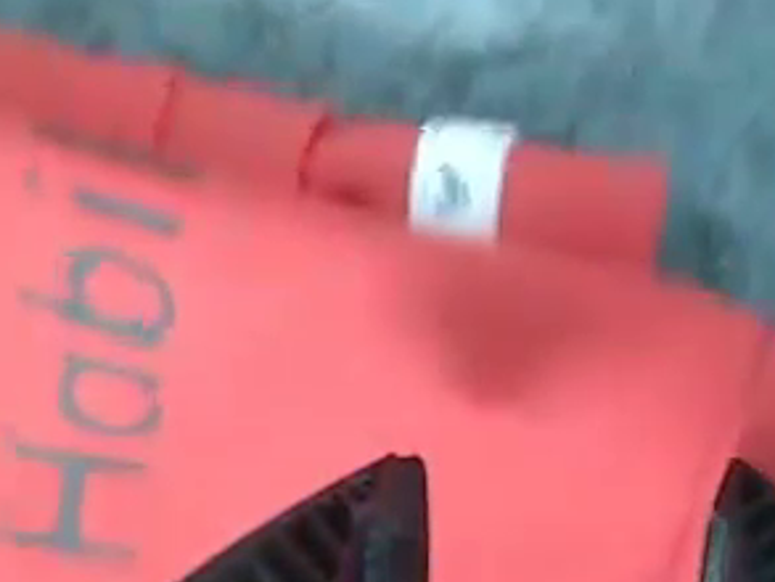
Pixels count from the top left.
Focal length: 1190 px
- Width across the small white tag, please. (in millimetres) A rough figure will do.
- 10 mm.
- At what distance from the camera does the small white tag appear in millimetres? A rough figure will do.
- 134 mm.
